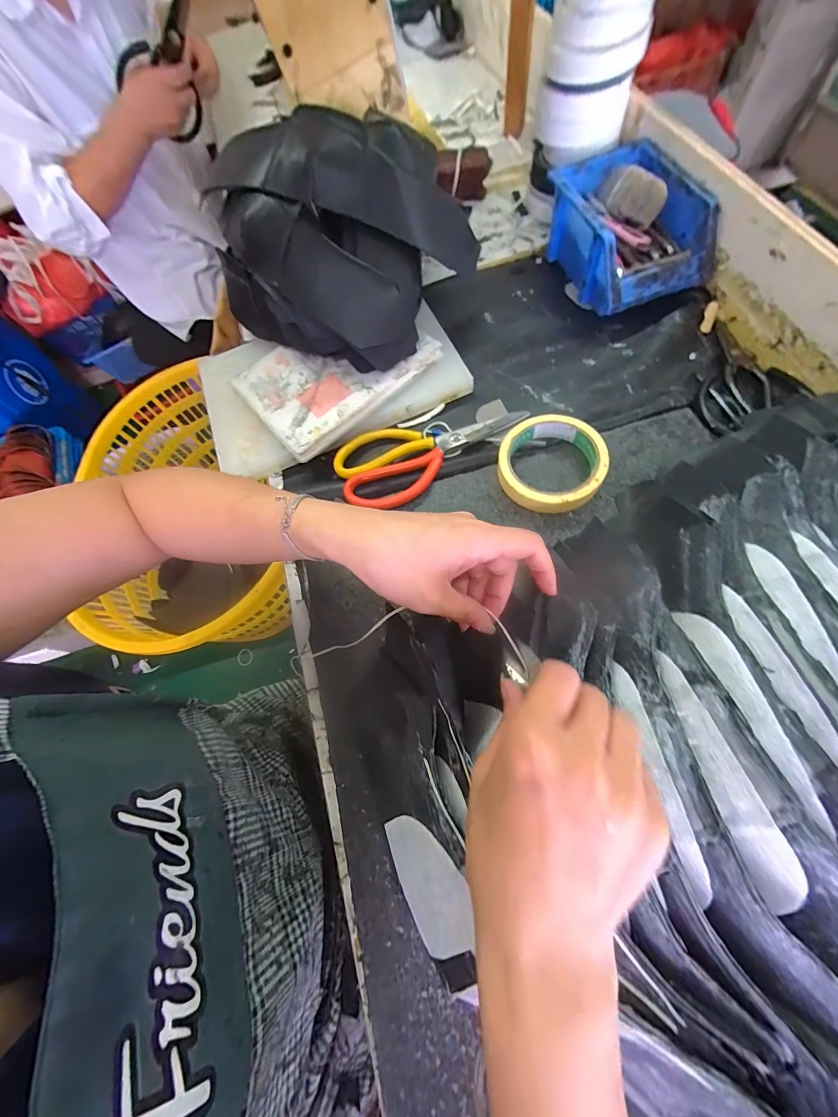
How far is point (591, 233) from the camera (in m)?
0.39
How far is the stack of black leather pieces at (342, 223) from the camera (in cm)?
39.8
